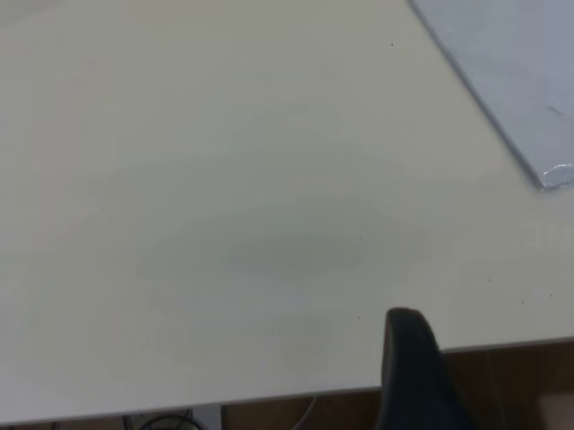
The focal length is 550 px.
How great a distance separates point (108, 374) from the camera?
438mm

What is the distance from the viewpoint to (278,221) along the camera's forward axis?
492 mm

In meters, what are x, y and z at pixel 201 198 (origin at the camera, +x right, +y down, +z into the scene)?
(-0.084, -0.021, 0.504)

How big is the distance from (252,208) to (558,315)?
10.70 inches

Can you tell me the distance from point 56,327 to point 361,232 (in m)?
0.269

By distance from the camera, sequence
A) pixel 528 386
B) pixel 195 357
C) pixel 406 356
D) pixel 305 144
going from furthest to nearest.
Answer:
pixel 528 386 → pixel 305 144 → pixel 195 357 → pixel 406 356

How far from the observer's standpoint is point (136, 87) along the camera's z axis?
1.835ft

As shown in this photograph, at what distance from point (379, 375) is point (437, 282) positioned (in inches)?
15.15

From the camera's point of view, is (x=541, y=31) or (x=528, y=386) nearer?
(x=541, y=31)

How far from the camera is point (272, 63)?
0.569 metres

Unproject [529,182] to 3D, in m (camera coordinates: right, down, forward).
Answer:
(0.215, -0.036, 0.504)

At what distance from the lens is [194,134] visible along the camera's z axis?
534 mm

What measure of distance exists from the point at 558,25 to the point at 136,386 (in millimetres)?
542

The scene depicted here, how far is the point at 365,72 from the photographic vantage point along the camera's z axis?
0.562 metres

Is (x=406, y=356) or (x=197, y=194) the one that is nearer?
(x=406, y=356)

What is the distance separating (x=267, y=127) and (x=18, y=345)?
0.949 ft

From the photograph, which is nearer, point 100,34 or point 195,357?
point 195,357

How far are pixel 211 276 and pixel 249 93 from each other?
0.644 feet

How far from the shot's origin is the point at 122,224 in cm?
49.5

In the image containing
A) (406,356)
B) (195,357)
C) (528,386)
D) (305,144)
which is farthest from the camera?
(528,386)

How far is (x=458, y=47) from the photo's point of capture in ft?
1.875

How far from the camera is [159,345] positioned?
0.447 m

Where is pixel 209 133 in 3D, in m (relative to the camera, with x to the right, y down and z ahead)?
(-0.081, -0.085, 0.534)
